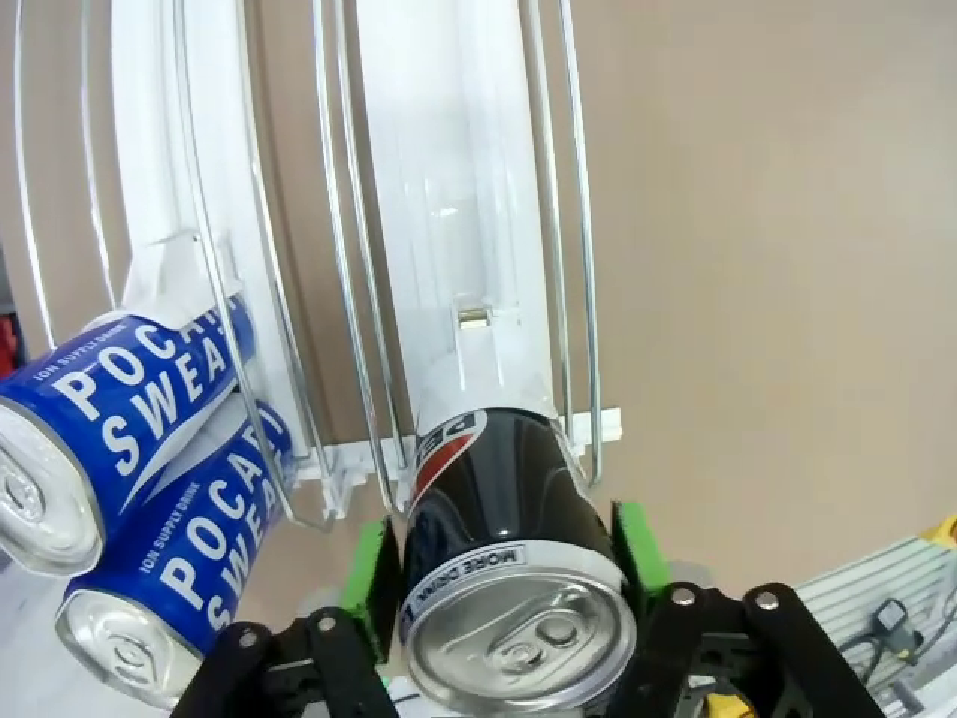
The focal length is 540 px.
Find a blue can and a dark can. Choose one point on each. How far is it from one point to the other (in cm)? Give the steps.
Blue can: pixel (141, 620), depth ~ 11.3 cm
Dark can: pixel (516, 621), depth ~ 10.6 cm
Gap in the image plane ~ 9.8 cm
Depth gap = 11.3 - 10.6 = 0.7 cm
Total distance = sqrt(gap in the image plane**2 + depth gap**2) = sqrt(9.8**2 + 0.7**2) = 9.8 cm
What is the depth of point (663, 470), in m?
0.275
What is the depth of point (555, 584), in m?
0.103
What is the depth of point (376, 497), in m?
0.265
